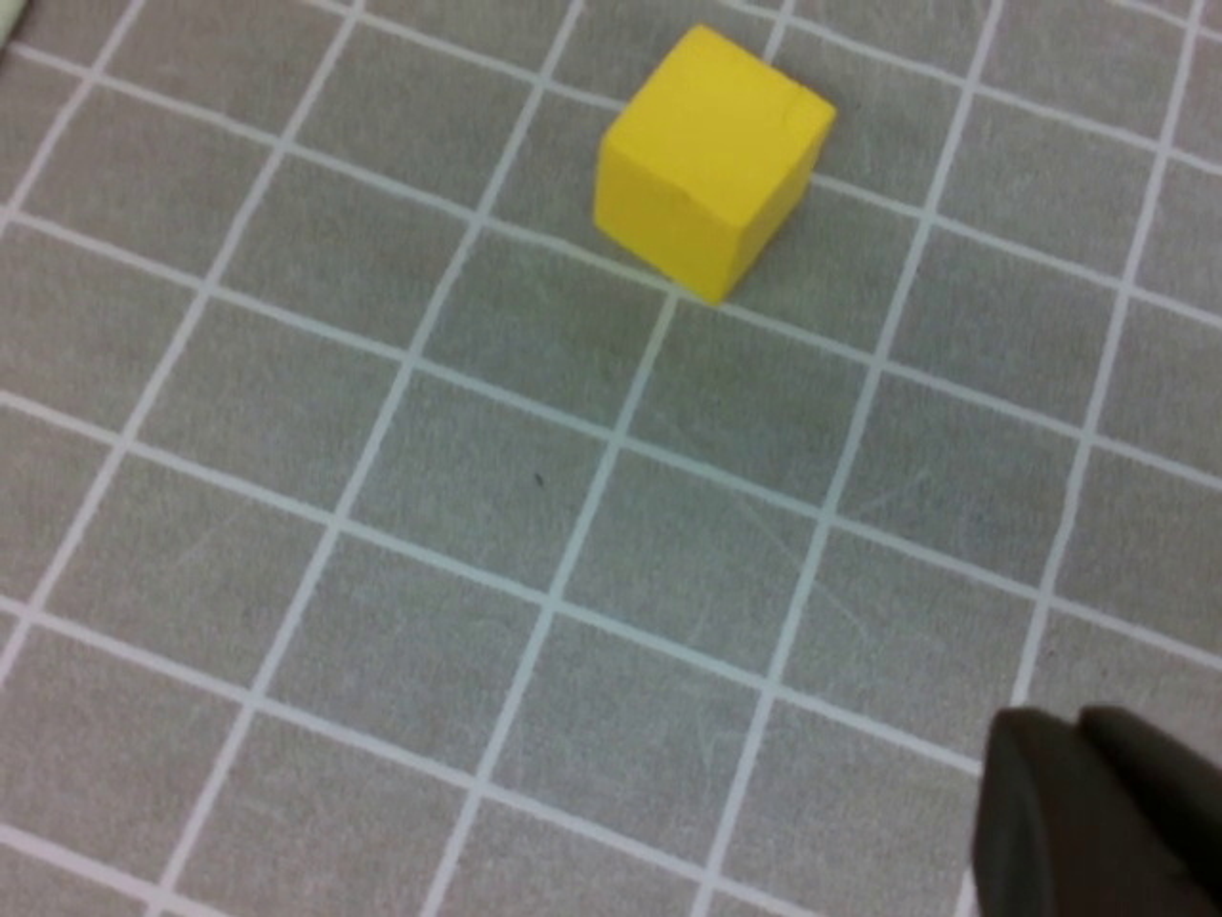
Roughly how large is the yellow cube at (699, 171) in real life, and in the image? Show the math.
Physical span ≈ 4.9 cm
Endpoints: (640, 259), (770, 68)
Apparent span = sqrt((770 - 640)^2 + (259 - 68)^2) = 231 px
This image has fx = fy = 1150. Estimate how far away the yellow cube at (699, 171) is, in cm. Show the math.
Distance = focal length * physical span / apparent span = 1150 * 4.9 / 231 = 24.4 cm
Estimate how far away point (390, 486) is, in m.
0.25
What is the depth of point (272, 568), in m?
0.24
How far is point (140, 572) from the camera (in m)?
0.24
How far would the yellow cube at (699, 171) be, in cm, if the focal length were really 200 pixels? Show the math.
Distance = focal length * physical span / apparent span = 200 * 4.9 / 231 = 4.2 cm
